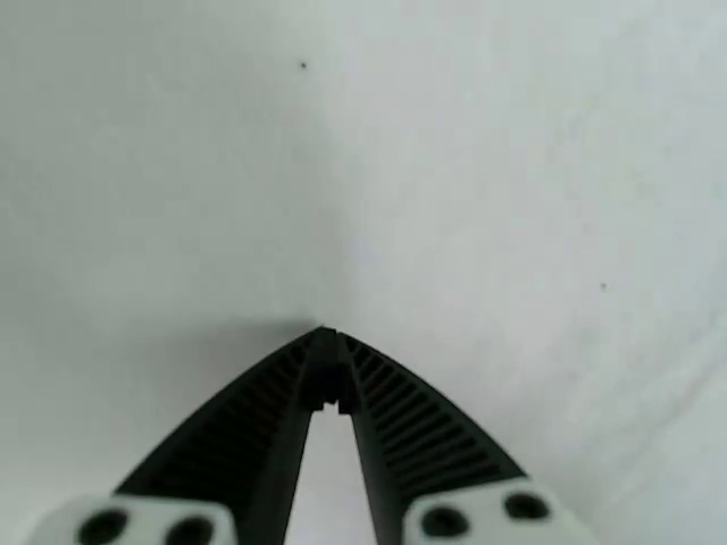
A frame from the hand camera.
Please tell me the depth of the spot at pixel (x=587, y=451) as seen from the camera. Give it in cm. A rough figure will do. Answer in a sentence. Looking through the camera, the spot at pixel (x=587, y=451) is about 13 centimetres away.
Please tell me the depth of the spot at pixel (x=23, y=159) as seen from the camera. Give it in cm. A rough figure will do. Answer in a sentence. The distance between the lens and the spot at pixel (x=23, y=159) is 11 centimetres.
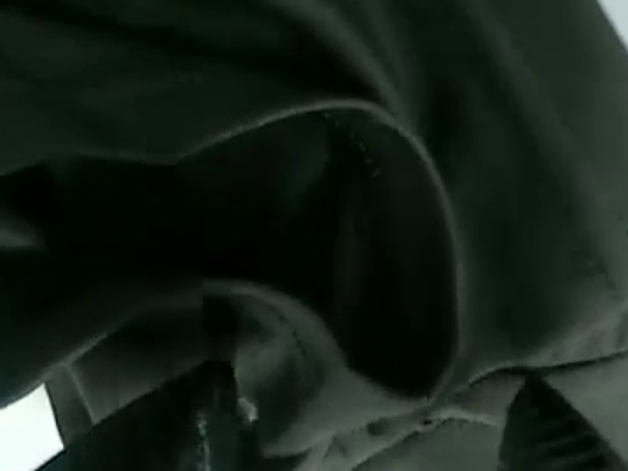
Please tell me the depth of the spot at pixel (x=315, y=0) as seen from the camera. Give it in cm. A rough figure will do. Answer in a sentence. Looking through the camera, the spot at pixel (x=315, y=0) is about 12 centimetres away.
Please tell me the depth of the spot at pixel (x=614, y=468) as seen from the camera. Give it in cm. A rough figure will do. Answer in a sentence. The distance between the lens and the spot at pixel (x=614, y=468) is 10 centimetres.
